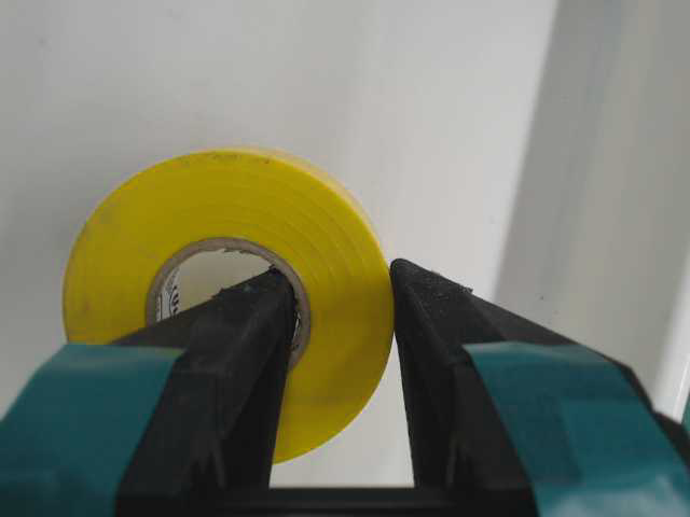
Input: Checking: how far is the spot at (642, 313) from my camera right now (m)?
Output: 0.169
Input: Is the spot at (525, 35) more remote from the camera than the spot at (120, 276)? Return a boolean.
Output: true
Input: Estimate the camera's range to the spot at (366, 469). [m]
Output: 0.204
